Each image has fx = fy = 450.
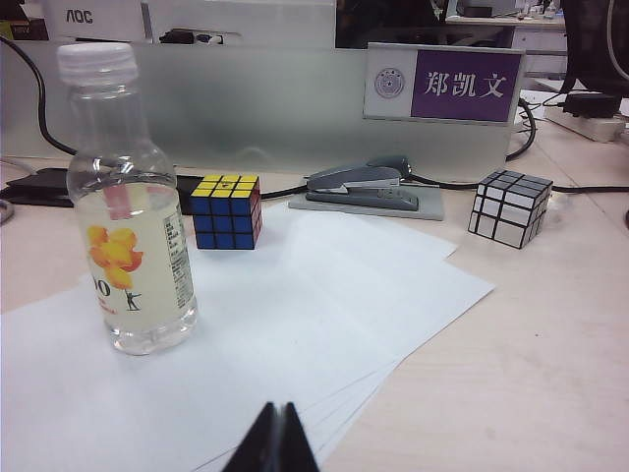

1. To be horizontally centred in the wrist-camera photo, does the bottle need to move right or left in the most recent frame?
right
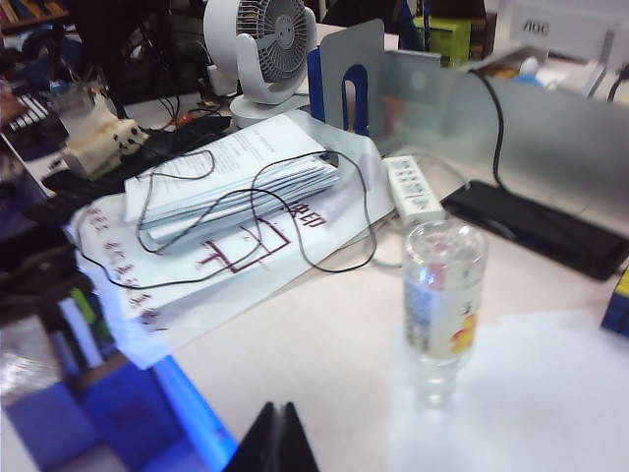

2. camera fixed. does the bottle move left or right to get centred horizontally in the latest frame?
left
